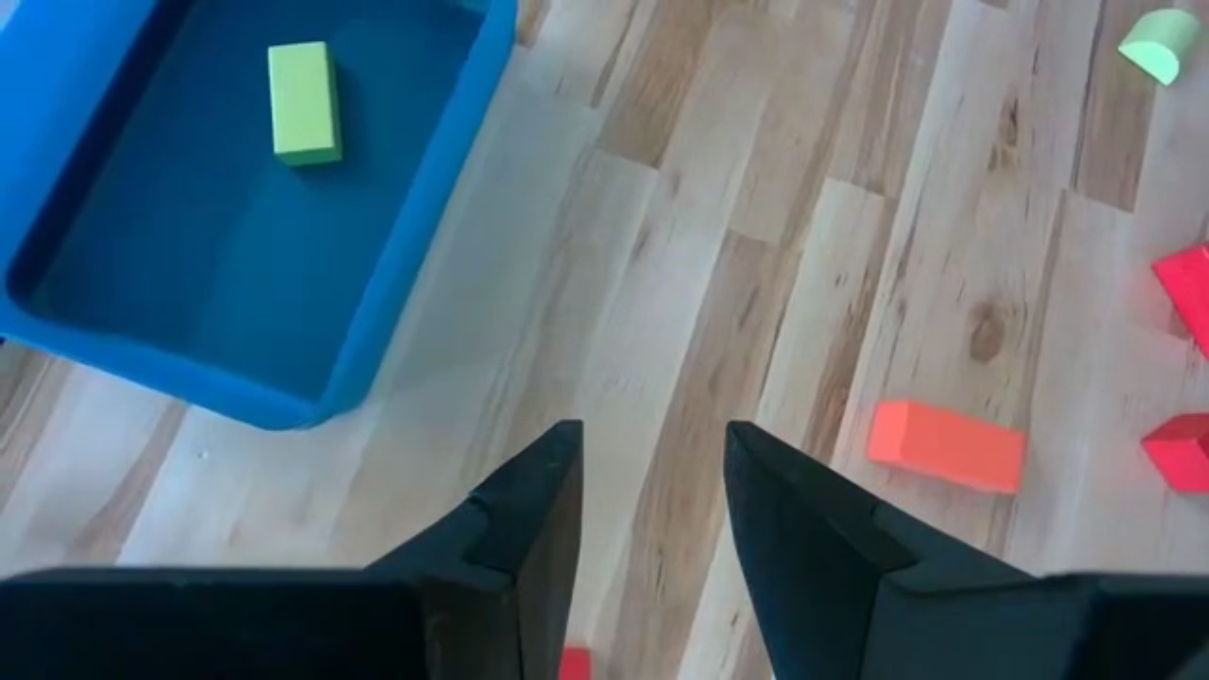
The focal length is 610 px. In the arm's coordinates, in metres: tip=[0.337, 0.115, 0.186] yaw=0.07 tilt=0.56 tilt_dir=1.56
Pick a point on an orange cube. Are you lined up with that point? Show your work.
Orange cube: at (941, 444)
Spot straight below the gripper: (611, 468)
Error right in the picture ≈ 0.156 m
Error up in the picture ≈ 0.010 m
Picture right, in the arm's axes = (cos(yaw), sin(yaw)) = (cos(0.07), sin(0.07)) = (0.998, 0.070)
Picture up, in the arm's axes = (-sin(yaw), cos(yaw)) = (-0.070, 0.998)
Move = error right · picture right + error up · picture up = 0.156 · (0.998, 0.070) + 0.010 · (-0.070, 0.998) = (0.155, 0.021) m
New position = tip + move = (0.337, 0.115) + (0.155, 0.021) = (0.492, 0.136) m
Distance to move = √(0.155² + 0.021²) = 0.156 m
Lined up (within 0.02 m)? 0.156 ≥ 0.02, so no
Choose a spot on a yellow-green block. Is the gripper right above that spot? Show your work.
Yellow-green block: at (299, 63)
Spot straight below the gripper: (611, 468)
Error right in the picture ≈ -0.162 m
Error up in the picture ≈ 0.202 m
Picture right, in the arm's axes = (cos(yaw), sin(yaw)) = (cos(0.07), sin(0.07)) = (0.998, 0.070)
Picture up, in the arm's axes = (-sin(yaw), cos(yaw)) = (-0.070, 0.998)
Move = error right · picture right + error up · picture up = -0.162 · (0.998, 0.070) + 0.202 · (-0.070, 0.998) = (-0.176, 0.190) m
New position = tip + move = (0.337, 0.115) + (-0.176, 0.190) = (0.161, 0.305) m
Distance to move = √((-0.176)² + 0.190²) = 0.259 m
Lined up (within 0.02 m)? 0.259 ≥ 0.02, so no
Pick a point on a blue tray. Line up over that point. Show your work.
Blue tray: at (212, 267)
Spot straight below the gripper: (611, 468)
Error right in the picture ≈ -0.204 m
Error up in the picture ≈ 0.098 m
Picture right, in the arm's axes = (cos(yaw), sin(yaw)) = (cos(0.07), sin(0.07)) = (0.998, 0.070)
Picture up, in the arm's axes = (-sin(yaw), cos(yaw)) = (-0.070, 0.998)
Move = error right · picture right + error up · picture up = -0.204 · (0.998, 0.070) + 0.098 · (-0.070, 0.998) = (-0.210, 0.084) m
New position = tip + move = (0.337, 0.115) + (-0.210, 0.084) = (0.127, 0.199) m
Distance to move = √((-0.210)² + 0.084²) = 0.226 m
Lined up already (within 0.02 m)? 0.226 ≥ 0.02, so no
